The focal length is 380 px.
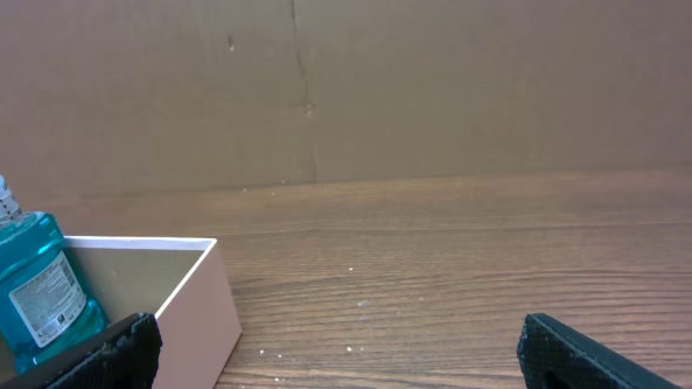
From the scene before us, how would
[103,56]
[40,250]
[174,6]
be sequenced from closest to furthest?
1. [40,250]
2. [174,6]
3. [103,56]

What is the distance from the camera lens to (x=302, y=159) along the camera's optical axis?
0.624 meters

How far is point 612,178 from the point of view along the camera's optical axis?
563mm

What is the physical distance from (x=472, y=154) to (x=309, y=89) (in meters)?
0.272

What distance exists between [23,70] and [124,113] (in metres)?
0.166

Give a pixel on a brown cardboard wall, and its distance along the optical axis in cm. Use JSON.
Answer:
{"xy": [314, 81], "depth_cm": 56.7}

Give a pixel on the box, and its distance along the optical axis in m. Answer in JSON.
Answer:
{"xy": [203, 314], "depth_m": 0.279}

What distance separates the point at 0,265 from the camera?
0.859 ft

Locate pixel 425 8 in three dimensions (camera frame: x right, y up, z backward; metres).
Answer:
(0.108, 0.252, -0.516)

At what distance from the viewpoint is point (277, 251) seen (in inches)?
18.30

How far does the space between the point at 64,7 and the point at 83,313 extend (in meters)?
0.471

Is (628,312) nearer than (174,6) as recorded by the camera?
Yes

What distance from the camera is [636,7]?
500 mm

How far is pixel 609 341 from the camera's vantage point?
308mm

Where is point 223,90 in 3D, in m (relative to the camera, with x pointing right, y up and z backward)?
(-0.190, 0.161, -0.580)

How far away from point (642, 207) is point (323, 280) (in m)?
0.410

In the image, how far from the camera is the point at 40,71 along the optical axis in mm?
582

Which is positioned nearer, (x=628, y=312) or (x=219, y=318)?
(x=219, y=318)

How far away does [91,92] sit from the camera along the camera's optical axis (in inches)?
23.33
